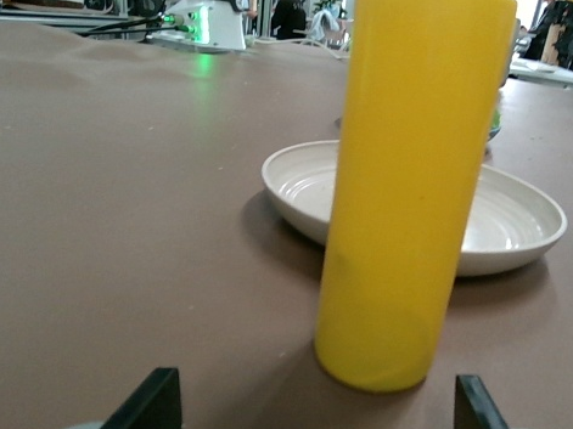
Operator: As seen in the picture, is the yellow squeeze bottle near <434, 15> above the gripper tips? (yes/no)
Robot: yes
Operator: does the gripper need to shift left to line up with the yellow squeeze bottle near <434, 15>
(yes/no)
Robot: no
